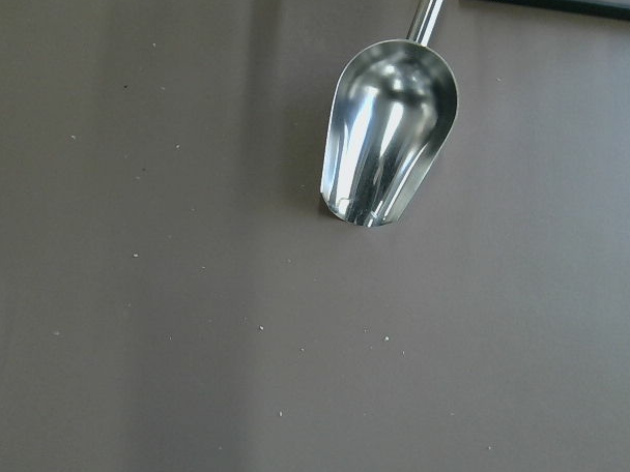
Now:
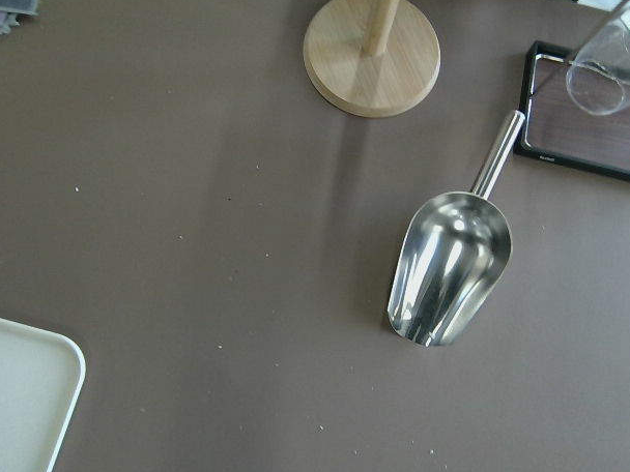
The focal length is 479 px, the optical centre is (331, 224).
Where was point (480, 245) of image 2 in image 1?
[423, 105]
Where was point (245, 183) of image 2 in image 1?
[141, 65]
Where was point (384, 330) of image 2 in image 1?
[323, 216]
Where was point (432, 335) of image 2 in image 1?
[374, 214]
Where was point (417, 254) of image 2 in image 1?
[347, 124]
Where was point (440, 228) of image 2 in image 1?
[375, 90]
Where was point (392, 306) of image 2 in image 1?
[325, 188]
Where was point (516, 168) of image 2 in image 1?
[463, 13]
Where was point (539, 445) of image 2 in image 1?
[505, 320]
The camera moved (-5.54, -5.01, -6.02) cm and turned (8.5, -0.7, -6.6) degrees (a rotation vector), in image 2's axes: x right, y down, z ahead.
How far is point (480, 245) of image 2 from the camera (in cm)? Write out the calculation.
Same point in image 1: (423, 105)
Lens distortion: small
Corrected for the turn = (423, 105) rotated by (-8.5, 0.7, 6.6) degrees = (436, 189)
Shift in y = 189 - 245 = -56 px
Pixels from centre = 189 - 224 = -35 px
Depth = (focal length × move down - pixels from centre × move ahead) / shift = (479 × (-5.01) - (-35) × (-6.02)) / (-56) = (-2399.79 - 210.7) / (-56) = -2610.49 / (-56) = 46.6 cm
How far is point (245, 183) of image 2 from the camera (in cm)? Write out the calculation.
Same point in image 1: (141, 65)
Lens distortion: small
Corrected for the turn = (141, 65) rotated by (-8.5, 0.7, 6.6) degrees = (170, 122)
Shift in x = 170 - 245 = -75 px
Pixels from centre = 170 - 331 = -161 px
Depth = (focal length × move right - pixels from centre × move ahead) / shift = (479 × (-5.54) - (-161) × (-6.02)) / (-75) = (-2653.66 - 969.22) / (-75) = -3622.88 / (-75) = 48.3 cm
